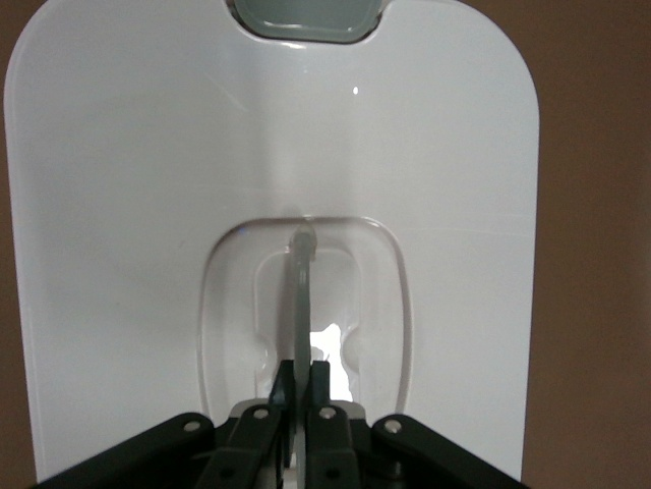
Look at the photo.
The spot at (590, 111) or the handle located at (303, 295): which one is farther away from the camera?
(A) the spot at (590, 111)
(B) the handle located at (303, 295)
A
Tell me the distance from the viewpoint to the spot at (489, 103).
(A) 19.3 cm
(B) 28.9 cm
A
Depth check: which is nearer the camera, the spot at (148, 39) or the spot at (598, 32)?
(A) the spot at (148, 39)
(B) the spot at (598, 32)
A
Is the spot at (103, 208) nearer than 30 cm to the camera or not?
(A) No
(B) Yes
B
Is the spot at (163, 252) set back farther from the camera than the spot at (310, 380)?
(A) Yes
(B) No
A
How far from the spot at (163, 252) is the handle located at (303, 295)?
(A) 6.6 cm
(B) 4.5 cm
A
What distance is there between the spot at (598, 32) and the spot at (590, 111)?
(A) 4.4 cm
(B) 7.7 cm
B
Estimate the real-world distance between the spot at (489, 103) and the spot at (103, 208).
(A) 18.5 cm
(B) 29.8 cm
A
